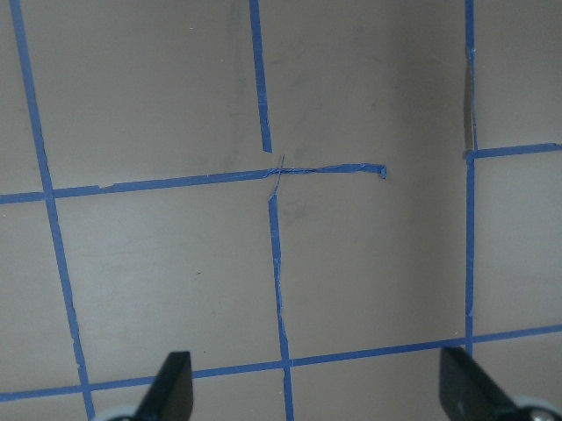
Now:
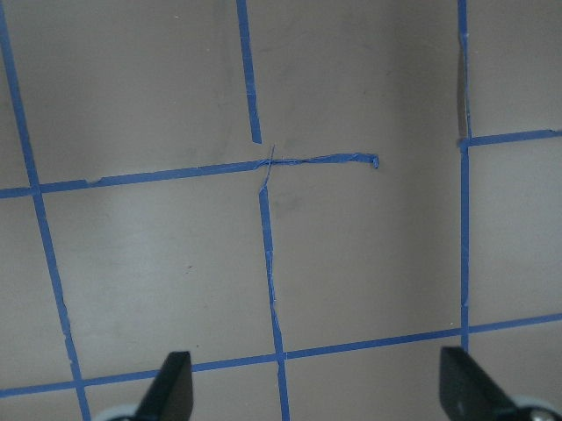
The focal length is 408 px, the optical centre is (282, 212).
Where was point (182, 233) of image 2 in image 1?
[191, 240]
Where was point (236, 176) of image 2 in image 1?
[246, 184]
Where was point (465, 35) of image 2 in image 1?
[473, 50]
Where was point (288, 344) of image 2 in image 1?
[294, 351]
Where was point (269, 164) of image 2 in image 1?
[278, 173]
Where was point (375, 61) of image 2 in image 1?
[384, 74]
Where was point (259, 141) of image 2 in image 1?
[269, 150]
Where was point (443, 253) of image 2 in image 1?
[448, 263]
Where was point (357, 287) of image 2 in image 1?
[364, 295]
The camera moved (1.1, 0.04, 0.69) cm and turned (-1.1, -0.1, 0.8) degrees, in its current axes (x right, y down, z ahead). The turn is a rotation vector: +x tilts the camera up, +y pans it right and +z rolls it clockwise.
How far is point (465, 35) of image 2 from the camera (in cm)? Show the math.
Same point in image 1: (473, 50)
Lens distortion: small
Without the rotation = (473, 50) rotated by (1.1, 0.1, -0.8) degrees = (473, 38)
Disparity in x = 473 − 465 = 8 px, too small to triangulate
Estimated depth ≈ 44.3 cm
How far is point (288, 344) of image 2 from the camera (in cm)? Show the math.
Same point in image 1: (294, 351)
Lens distortion: small
Without the rotation = (294, 351) rotated by (1.1, 0.1, -0.8) degrees = (297, 342)
Disparity in x = 297 − 288 = 9 px, too small to triangulate
Estimated depth ≈ 50.3 cm
